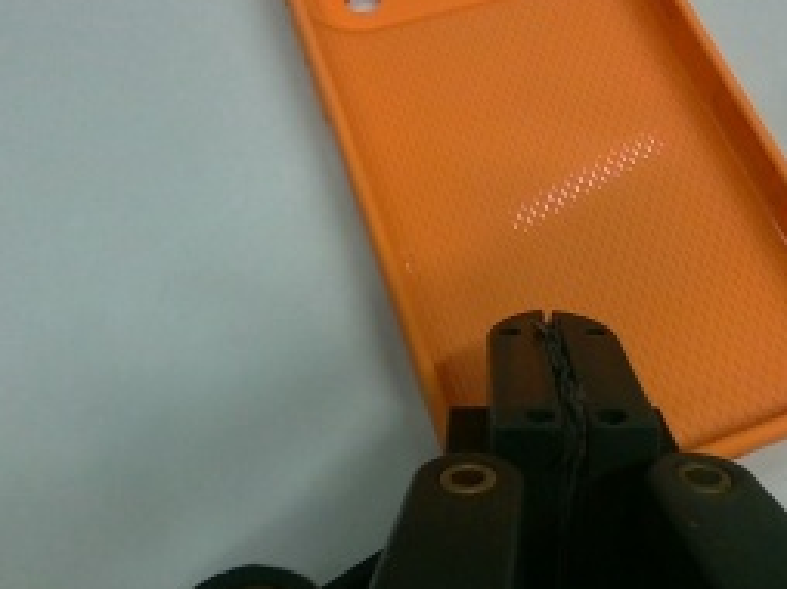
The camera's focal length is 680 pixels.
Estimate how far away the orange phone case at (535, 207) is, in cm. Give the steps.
Actual span ≈ 7.2 cm
Edge pixels: (378, 262), (764, 128)
Apparent span = √((764 − 378)² + (262 − 128)²) = 409 px
Distance from the camera = focal length × actual span / apparent span = 680 × 7.2 / 409 = 12.0 cm
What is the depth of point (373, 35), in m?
0.137
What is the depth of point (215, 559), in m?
0.104
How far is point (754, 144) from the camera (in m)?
0.119
